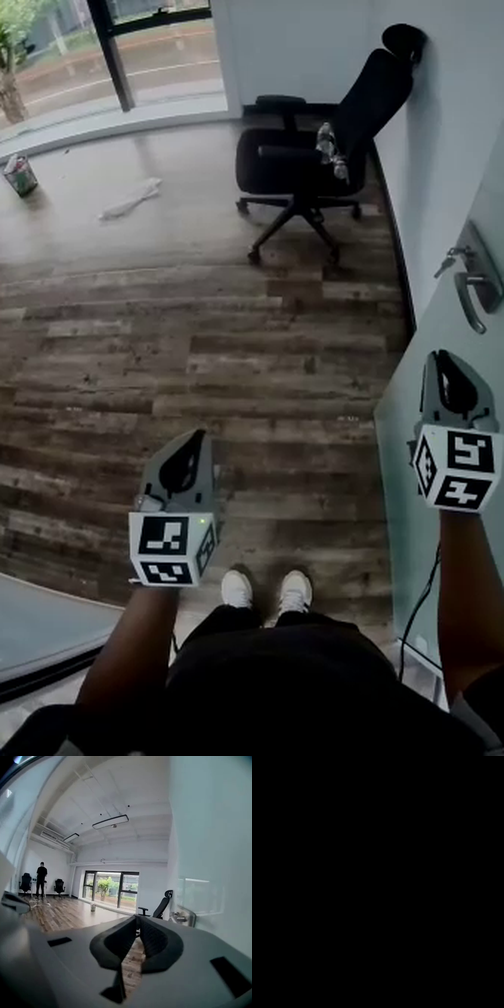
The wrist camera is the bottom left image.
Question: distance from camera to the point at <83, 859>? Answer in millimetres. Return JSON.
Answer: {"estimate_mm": 4291}

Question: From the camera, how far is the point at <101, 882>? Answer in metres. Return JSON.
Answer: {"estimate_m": 4.121}

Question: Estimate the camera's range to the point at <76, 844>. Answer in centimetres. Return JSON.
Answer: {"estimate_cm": 421.5}

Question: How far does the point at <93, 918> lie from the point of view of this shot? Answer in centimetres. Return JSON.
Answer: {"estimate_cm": 226.8}

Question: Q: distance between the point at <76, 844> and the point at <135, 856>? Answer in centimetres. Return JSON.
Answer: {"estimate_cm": 420.9}

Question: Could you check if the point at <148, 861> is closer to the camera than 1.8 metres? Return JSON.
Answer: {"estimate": false}

